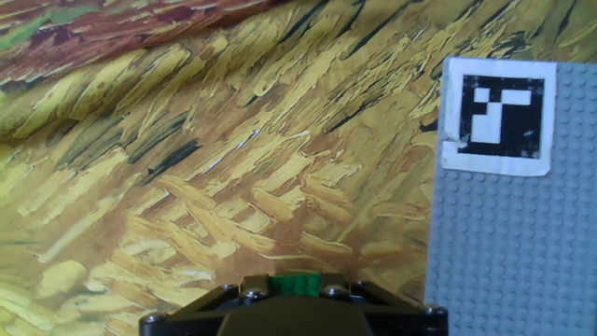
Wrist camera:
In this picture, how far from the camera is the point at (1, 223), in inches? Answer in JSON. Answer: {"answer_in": 10.1}
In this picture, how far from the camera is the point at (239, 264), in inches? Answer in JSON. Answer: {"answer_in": 9.9}
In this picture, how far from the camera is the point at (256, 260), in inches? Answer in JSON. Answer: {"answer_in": 9.9}
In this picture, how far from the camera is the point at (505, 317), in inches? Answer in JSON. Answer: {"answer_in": 9.5}
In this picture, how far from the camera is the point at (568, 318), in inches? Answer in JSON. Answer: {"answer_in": 9.5}
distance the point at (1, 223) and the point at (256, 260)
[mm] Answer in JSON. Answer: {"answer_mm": 158}
